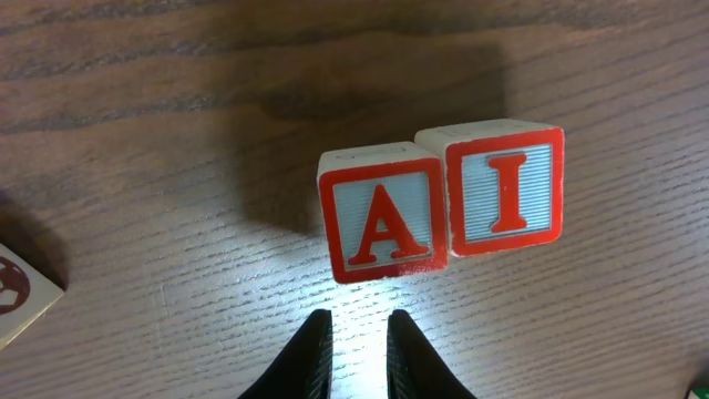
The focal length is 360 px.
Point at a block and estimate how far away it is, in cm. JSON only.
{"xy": [380, 181], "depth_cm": 8.3}
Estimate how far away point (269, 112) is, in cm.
10.7
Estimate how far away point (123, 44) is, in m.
0.099
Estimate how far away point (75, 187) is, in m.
0.108
